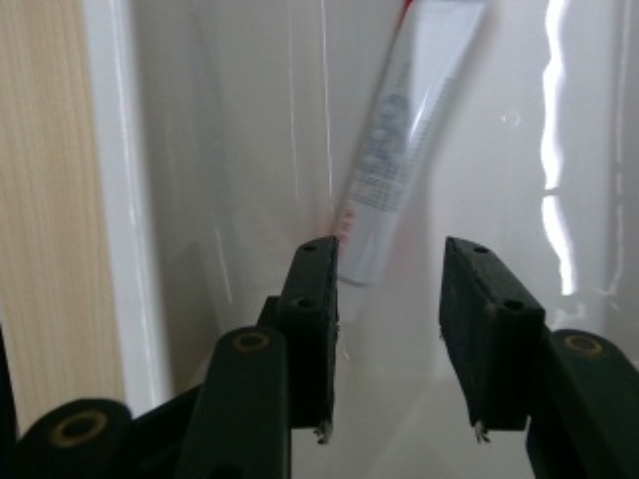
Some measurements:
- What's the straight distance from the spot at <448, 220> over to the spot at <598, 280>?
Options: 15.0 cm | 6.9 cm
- 6.9 cm
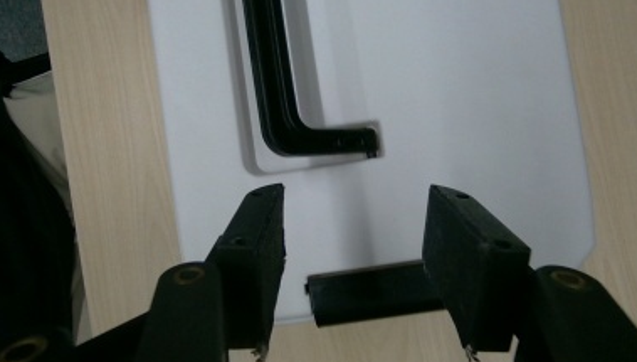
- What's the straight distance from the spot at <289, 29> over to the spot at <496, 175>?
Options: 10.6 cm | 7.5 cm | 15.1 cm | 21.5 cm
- 10.6 cm
